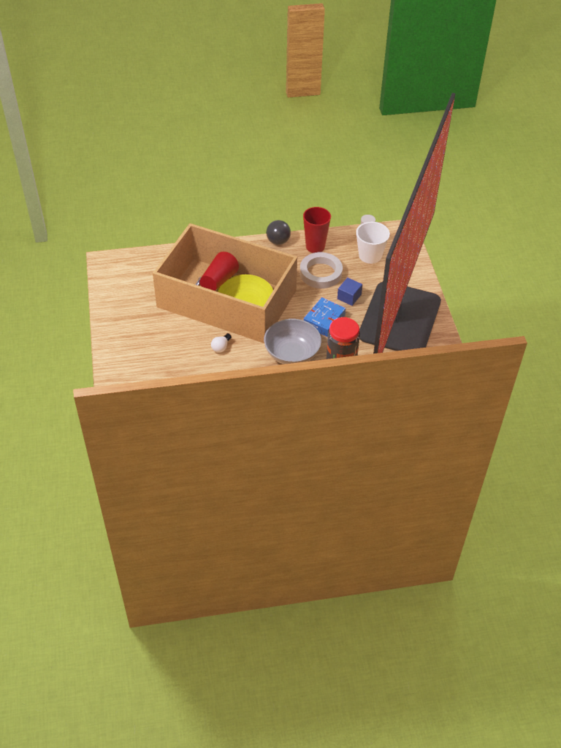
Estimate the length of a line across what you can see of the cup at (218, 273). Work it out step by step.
Real size ~ 5.5 cm
Edge pixels: (210, 264), (225, 280)
Size in the image = sqrt((225 - 210)**2 + (280 - 264)**2) = 22 px
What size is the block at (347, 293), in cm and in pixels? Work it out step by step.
Real size ~ 6.0 cm
Edge pixels: (344, 302), (354, 280)
Size in the image = sqrt((354 - 344)**2 + (302 - 280)**2) = 24 px
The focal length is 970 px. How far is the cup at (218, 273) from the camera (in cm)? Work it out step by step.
Depth = focal length * real size / size in the image = 970 * 5.5 / 22 = 242.5 cm
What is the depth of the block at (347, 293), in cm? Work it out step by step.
Depth = focal length * real size / size in the image = 970 * 6.0 / 24 = 242.5 cm
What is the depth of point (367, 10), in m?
4.760
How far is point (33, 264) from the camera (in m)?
3.589
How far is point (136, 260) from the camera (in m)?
2.565
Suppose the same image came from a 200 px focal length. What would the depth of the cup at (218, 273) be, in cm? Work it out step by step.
Depth = focal length * real size / size in the image = 200 * 5.5 / 22 = 50.0 cm
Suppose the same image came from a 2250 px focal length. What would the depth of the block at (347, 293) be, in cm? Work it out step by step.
Depth = focal length * real size / size in the image = 2250 * 6.0 / 24 = 562.5 cm
